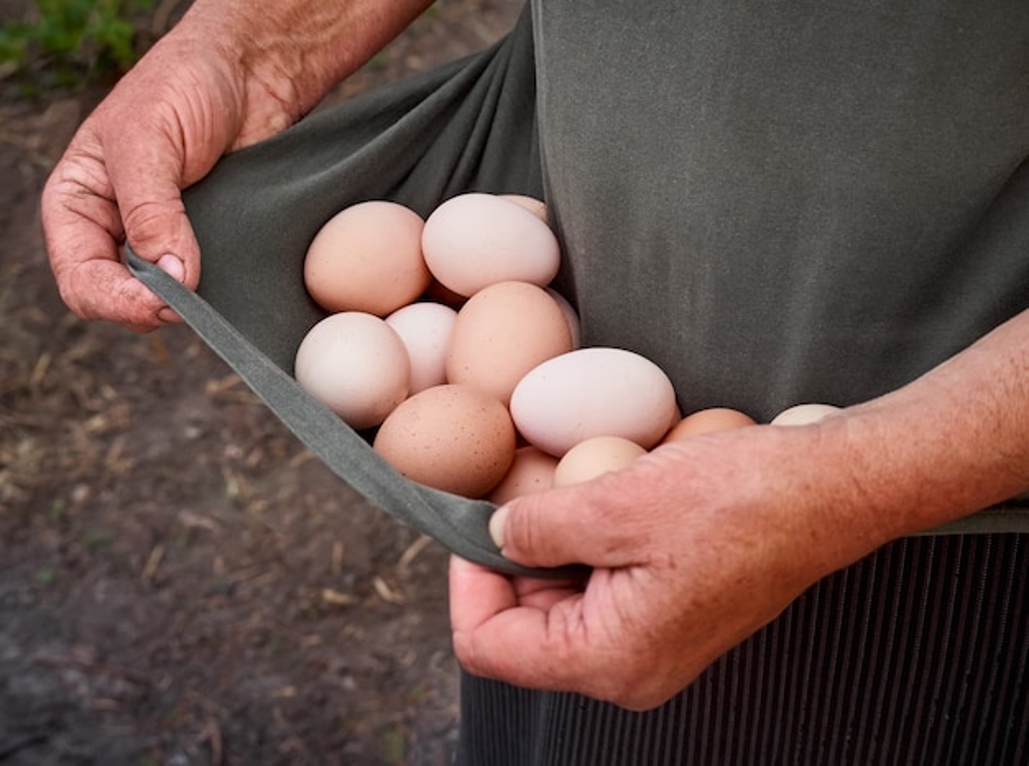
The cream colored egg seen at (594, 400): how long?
roughly 5.8 cm
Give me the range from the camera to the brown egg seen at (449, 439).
roughly 68.0 cm
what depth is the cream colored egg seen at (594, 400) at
roughly 69.6 cm
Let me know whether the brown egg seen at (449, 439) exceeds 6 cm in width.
no
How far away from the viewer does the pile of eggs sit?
roughly 72.6 cm
